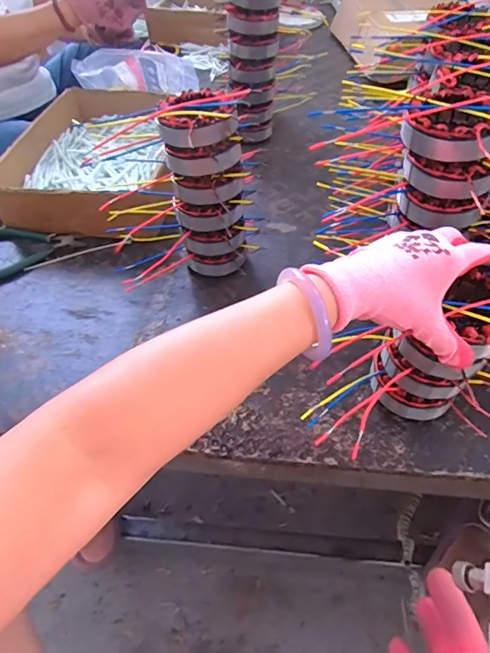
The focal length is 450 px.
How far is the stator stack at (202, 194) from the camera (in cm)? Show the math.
Opposite edges: (189, 91), (225, 276)
Real size ≈ 23.7 cm
Apparent size = sqrt((225 - 189)^2 + (276 - 91)^2) = 188 px
Distance from the camera = focal length * real size / apparent size = 450 * 23.7 / 188 = 56.7 cm
